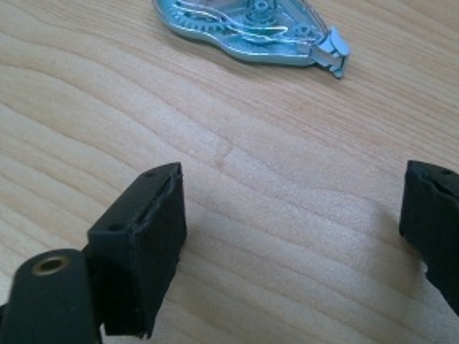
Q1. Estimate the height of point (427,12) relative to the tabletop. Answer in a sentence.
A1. Its height is 0.0 cm.

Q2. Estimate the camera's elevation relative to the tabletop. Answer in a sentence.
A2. It's 10.3 cm up.

